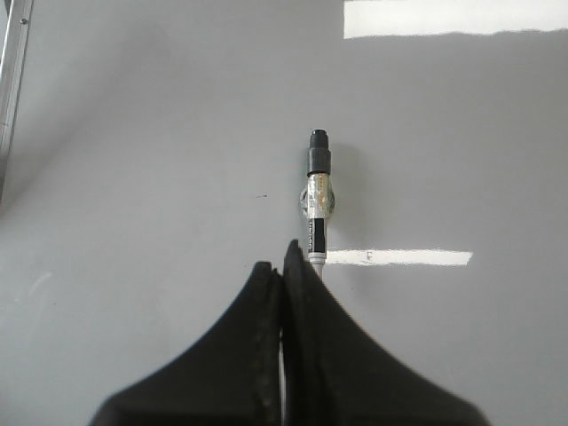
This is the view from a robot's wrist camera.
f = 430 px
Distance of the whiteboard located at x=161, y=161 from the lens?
Depth: 39.7 centimeters.

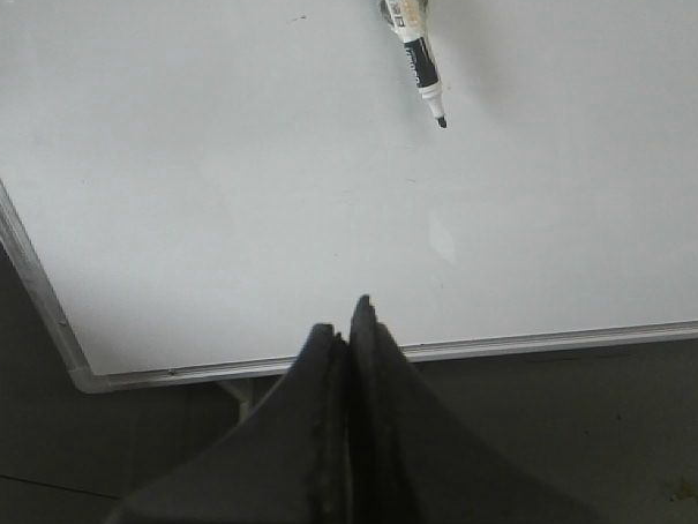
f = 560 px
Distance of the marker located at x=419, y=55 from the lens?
Depth: 32.8 centimeters.

